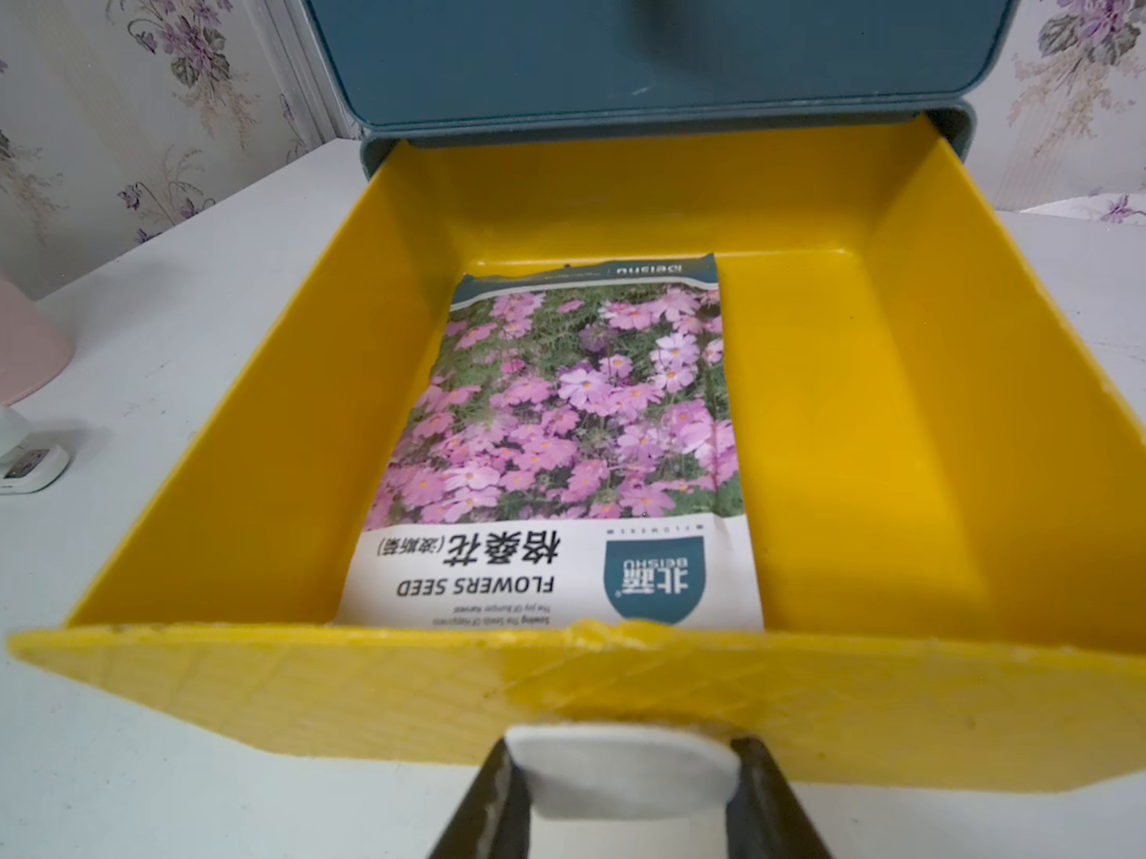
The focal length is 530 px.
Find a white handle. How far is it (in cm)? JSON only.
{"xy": [622, 785], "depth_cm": 8.6}
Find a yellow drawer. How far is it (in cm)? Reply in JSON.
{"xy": [878, 488], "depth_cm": 16.6}
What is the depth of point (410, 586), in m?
0.144
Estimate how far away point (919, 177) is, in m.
0.179
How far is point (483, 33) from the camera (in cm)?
14.3
